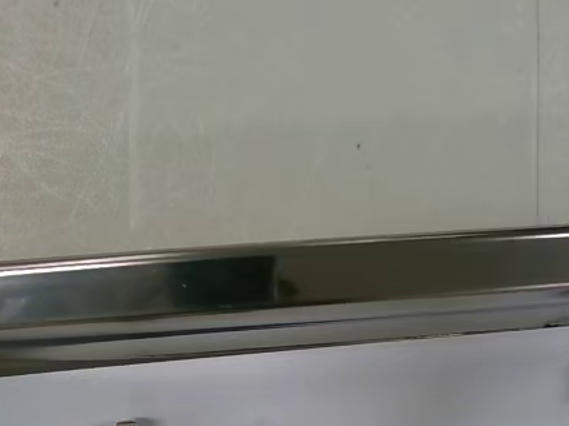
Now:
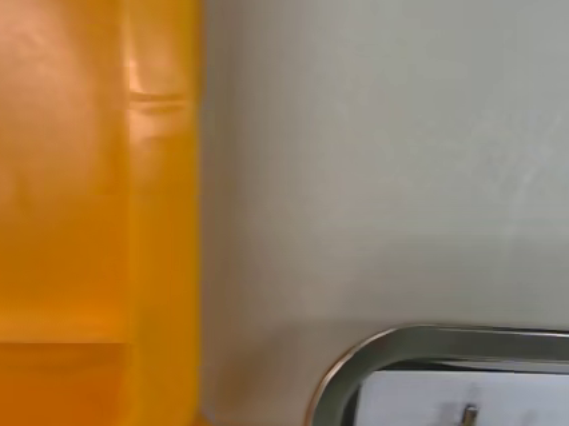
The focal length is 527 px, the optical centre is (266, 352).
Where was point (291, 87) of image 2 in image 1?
out of view
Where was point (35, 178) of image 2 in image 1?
out of view
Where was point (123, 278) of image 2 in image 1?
out of view
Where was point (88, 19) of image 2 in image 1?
out of view
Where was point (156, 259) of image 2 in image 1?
out of view
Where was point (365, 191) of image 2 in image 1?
out of view
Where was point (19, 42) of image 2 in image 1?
out of view
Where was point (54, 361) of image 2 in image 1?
out of view
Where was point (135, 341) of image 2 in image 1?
out of view
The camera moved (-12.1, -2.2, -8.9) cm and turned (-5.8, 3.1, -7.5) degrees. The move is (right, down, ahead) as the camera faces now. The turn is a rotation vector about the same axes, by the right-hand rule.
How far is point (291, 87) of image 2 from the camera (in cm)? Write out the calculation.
Same point in image 1: out of view, so can't triangulate
Depth by eye ≈ 17.6 cm
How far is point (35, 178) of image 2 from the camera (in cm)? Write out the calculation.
Same point in image 1: out of view, so can't triangulate
Depth by eye ≈ 17.4 cm
